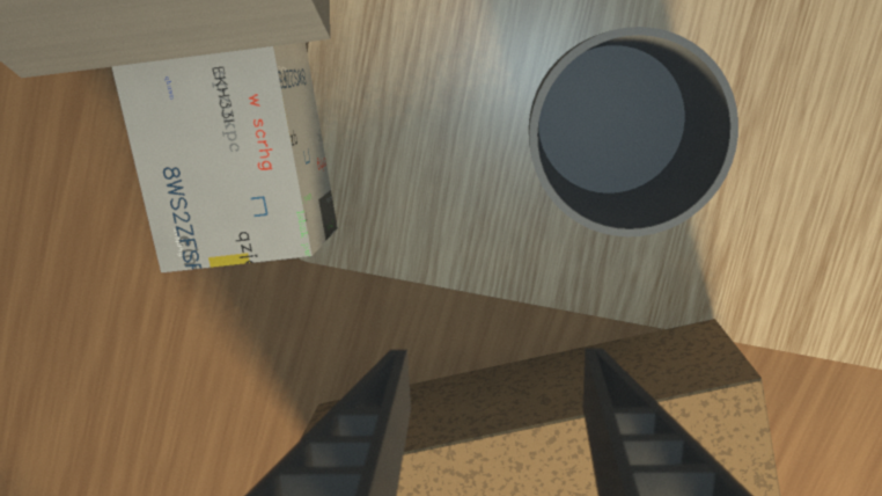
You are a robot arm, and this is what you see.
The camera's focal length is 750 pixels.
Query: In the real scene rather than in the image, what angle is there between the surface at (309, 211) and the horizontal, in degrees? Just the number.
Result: 89
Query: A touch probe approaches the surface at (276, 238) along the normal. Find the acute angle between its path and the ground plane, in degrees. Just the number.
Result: 90
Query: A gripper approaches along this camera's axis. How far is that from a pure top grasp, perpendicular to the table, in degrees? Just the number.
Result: 15
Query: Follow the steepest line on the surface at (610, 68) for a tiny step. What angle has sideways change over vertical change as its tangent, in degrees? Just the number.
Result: 90
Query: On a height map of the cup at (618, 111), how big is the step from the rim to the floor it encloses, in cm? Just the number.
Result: 5.3
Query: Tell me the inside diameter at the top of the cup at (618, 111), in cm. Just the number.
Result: 6.2
